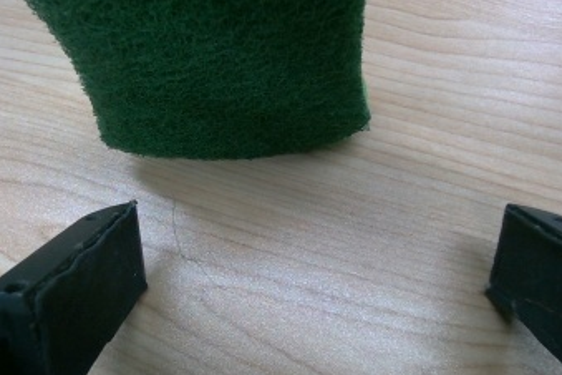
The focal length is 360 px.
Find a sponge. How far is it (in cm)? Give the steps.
Pixel: (219, 72)
Edges: (80, 76), (360, 76)
Apparent span = 360 - 80 = 280 px
Physical span ≈ 6.3 cm
Depth = focal length · physical span / apparent span = 360 · 6.3 / 280 = 8.1 cm
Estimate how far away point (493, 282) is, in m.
0.093
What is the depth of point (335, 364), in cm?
8.7
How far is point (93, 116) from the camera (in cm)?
12.1
